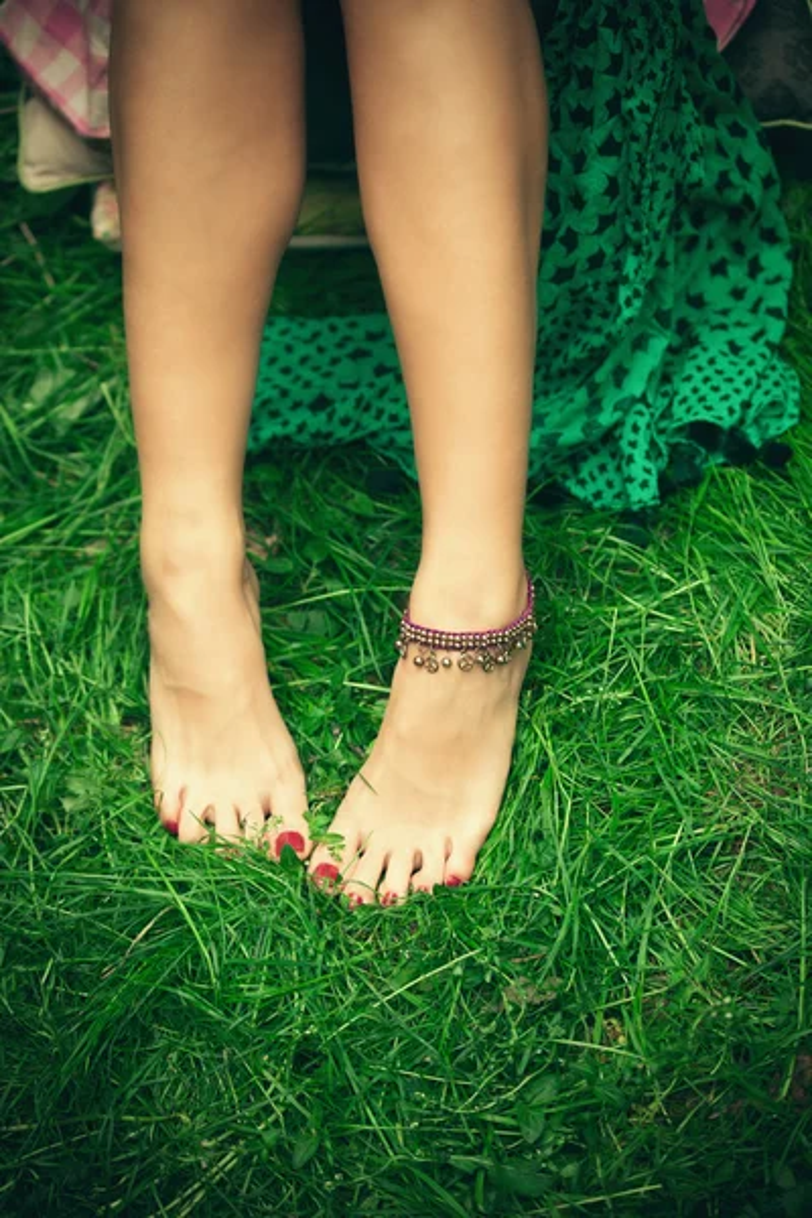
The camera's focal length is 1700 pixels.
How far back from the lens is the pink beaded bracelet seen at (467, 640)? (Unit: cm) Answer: That's 94.2 cm.
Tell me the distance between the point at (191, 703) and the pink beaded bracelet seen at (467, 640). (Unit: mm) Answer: Roughly 169 mm.
